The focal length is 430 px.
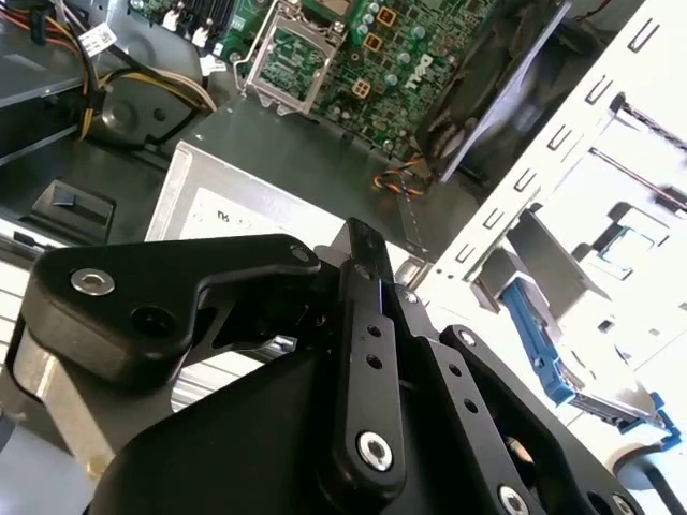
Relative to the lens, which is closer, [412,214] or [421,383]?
[421,383]

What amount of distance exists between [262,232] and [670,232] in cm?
37.7

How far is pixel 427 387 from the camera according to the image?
0.09 metres

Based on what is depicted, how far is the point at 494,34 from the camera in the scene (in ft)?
0.76

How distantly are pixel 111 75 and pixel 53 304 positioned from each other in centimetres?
30.4

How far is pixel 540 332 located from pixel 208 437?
32.0 cm

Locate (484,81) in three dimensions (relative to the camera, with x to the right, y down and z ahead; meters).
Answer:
(0.072, -0.089, 0.214)

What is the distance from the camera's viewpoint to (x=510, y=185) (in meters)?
0.19

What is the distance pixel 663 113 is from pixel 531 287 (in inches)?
6.73

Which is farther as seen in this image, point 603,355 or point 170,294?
point 603,355

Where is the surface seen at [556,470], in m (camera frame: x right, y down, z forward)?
(0.042, 0.042, 0.082)

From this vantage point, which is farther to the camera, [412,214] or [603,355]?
[603,355]

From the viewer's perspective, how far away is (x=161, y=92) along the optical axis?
33.2cm

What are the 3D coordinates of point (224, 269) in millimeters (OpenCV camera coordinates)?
(-25, 3, 91)

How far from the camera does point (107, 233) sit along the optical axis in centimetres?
23.1

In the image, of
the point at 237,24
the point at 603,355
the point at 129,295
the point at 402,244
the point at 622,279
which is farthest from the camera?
the point at 622,279

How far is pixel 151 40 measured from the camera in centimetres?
31.4

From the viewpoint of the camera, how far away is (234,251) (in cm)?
9.9

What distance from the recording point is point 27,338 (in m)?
0.07

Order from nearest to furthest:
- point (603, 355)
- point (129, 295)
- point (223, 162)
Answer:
point (129, 295) < point (223, 162) < point (603, 355)

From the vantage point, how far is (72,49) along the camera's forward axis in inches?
11.45

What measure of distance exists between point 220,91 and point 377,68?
0.403 feet

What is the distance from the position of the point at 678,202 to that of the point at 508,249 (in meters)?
0.14
